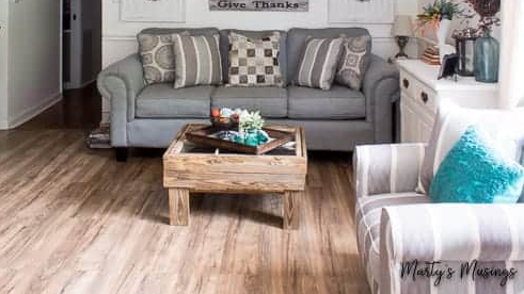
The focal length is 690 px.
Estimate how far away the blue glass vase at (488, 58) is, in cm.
371.9
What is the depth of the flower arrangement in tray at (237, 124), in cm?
396.7
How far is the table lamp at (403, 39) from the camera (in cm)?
572.3
